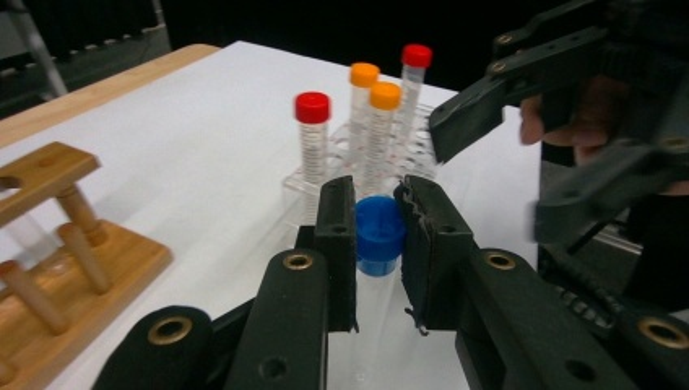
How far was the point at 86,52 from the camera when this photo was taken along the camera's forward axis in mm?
2014

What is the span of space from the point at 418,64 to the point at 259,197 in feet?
0.581

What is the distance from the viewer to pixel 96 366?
0.670 feet

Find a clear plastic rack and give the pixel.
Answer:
[407,147]

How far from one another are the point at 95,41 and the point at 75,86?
0.484m

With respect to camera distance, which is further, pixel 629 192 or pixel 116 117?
pixel 116 117

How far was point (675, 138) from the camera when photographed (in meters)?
0.116

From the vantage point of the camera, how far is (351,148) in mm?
267

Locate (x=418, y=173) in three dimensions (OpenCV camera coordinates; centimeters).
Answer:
(5.4, -1.6, 25.6)

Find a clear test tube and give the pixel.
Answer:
(379,233)

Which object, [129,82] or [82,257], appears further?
[129,82]

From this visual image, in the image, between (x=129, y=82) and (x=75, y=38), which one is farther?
(x=75, y=38)

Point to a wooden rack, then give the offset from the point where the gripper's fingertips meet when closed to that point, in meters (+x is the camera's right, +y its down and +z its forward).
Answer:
[90, 262], offset (-0.157, 0.031, 0.090)

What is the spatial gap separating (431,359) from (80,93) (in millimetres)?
549

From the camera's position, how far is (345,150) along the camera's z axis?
10.45 inches

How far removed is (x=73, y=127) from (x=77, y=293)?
24.8cm

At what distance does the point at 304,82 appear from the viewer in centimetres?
50.7

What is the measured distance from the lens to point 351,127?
0.281 metres

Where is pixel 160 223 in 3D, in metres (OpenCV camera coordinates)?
(-0.152, 0.023, 0.290)

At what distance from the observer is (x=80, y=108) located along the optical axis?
0.452 meters
